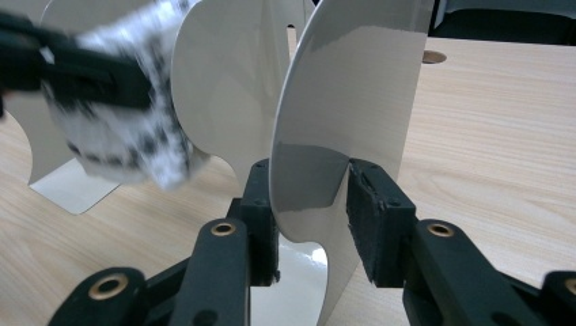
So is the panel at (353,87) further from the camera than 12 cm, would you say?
No
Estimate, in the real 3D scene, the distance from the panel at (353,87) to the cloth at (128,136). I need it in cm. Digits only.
11.3
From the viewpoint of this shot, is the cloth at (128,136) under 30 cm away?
Yes
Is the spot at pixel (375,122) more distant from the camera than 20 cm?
No
